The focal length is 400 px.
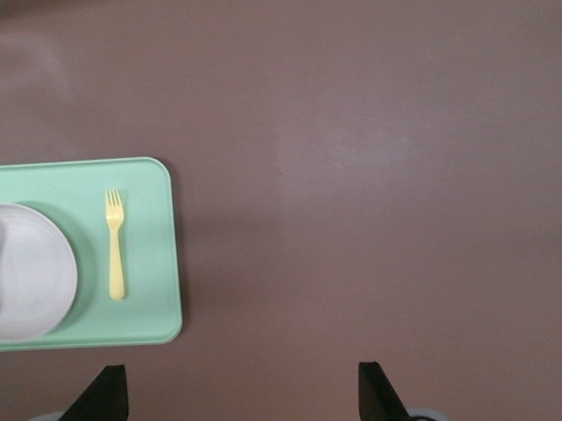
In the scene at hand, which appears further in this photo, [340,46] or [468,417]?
[468,417]

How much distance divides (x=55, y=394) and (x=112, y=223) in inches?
10.99

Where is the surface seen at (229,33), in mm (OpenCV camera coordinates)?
(-70, -240, 539)

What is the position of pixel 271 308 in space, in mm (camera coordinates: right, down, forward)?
(-14, 142, 563)

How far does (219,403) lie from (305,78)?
484 mm

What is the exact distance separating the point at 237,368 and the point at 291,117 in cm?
36.9

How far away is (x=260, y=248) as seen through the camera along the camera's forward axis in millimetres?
558

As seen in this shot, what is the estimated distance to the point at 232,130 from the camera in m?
0.547

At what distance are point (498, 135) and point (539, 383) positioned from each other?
366 mm

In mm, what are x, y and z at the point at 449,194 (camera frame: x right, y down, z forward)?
(234, -22, 555)

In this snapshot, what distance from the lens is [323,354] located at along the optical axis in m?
0.568

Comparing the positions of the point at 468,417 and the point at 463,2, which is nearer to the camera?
the point at 463,2

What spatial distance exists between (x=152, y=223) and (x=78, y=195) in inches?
4.35

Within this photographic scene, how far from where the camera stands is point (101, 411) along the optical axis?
122mm

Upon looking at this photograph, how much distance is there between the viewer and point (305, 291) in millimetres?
562

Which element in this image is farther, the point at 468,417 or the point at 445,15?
the point at 468,417

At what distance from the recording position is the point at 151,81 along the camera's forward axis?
0.541 m

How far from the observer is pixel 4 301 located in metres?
0.552

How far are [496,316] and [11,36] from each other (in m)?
0.787

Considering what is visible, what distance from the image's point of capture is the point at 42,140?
1.787ft

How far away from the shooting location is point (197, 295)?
1.840ft
